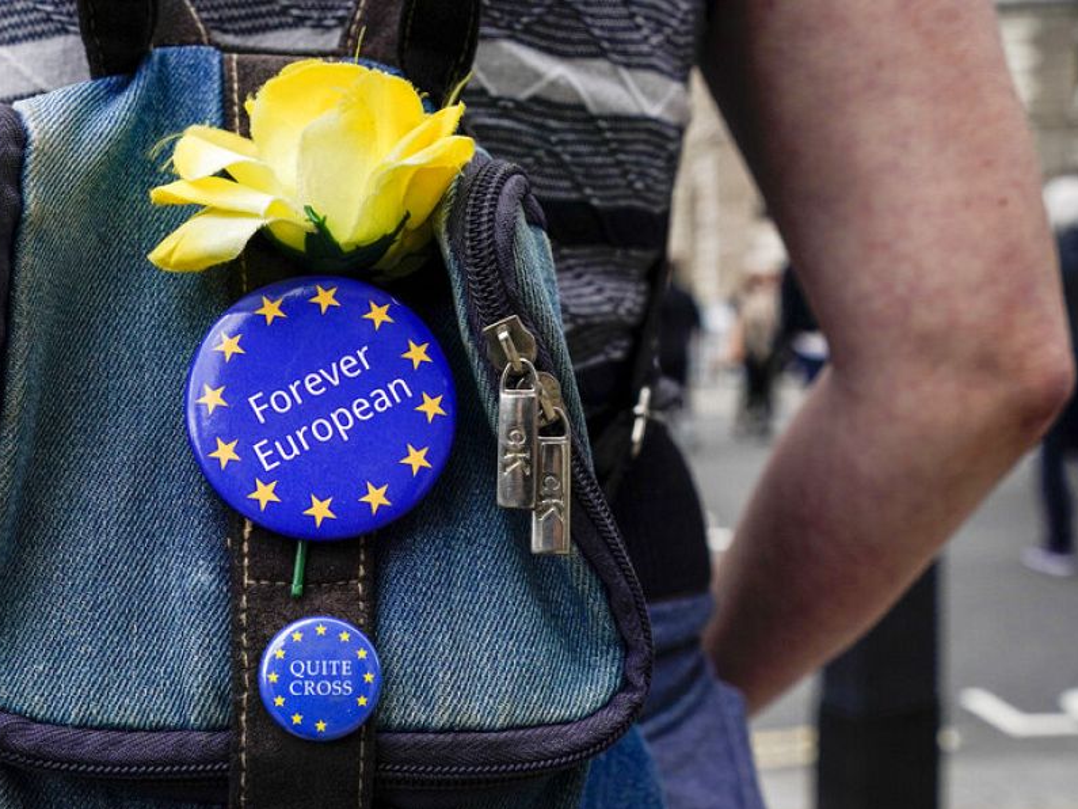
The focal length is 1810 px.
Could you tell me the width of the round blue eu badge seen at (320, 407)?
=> 0.073 m.
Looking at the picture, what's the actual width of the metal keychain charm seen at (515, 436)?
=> 0.011 m.
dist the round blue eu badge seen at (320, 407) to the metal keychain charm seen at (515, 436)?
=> 0.054 m.
